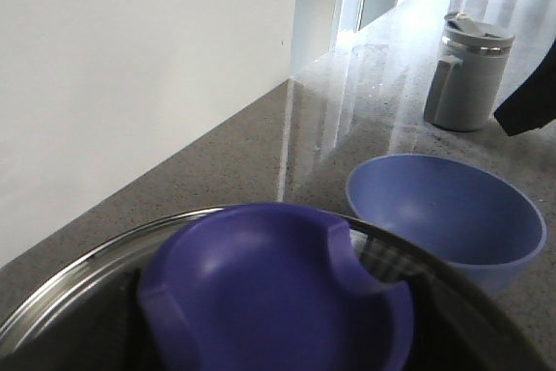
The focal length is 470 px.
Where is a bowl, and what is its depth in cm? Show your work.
Location: (270, 323)
Edge pixels: (144, 311), (412, 311)
Span in the image = 412 − 144 = 268 px
True span ≈ 5.7 cm
Depth = focal length × true span ÷ span in the image = 470 × 5.7 ÷ 268 = 10.0 cm
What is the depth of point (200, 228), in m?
0.120
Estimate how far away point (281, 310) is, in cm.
11.2
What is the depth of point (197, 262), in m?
0.116
